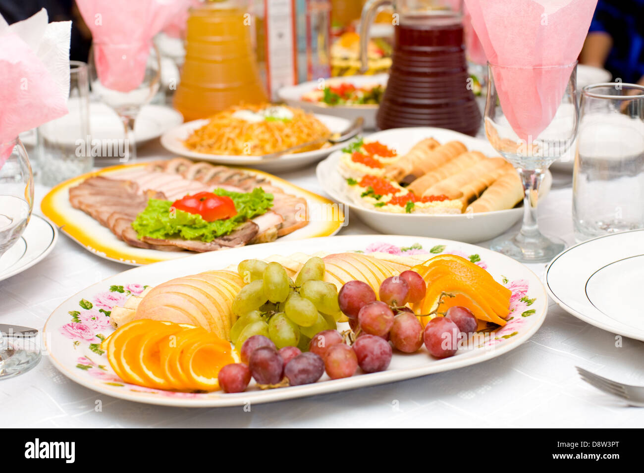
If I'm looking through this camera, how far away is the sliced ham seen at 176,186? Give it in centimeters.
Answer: 106 cm.
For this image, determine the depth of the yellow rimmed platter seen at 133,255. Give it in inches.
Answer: 36 in.
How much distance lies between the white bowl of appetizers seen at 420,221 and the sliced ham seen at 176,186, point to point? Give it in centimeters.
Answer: 27 cm.
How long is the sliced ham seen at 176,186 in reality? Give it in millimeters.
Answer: 236 mm.
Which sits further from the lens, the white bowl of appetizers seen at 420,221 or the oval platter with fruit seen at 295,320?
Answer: The white bowl of appetizers.
